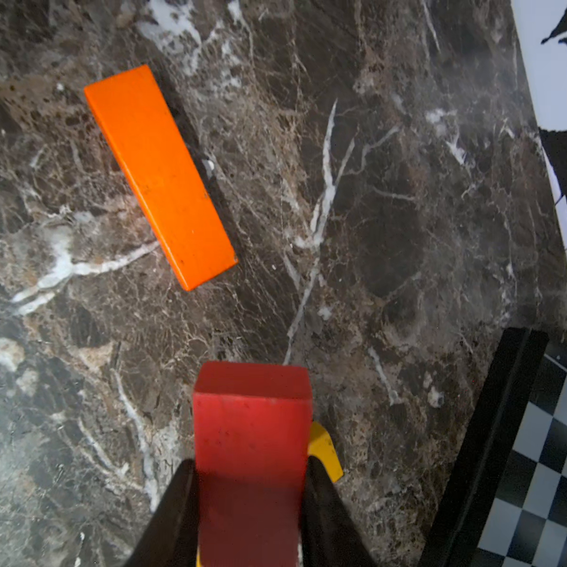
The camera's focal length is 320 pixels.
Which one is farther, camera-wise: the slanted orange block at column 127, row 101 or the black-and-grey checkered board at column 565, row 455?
the black-and-grey checkered board
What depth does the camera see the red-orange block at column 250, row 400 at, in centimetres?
7.5 centimetres
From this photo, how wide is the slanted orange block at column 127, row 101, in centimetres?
2.9 centimetres
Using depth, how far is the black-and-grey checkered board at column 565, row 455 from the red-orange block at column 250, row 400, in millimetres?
296 millimetres
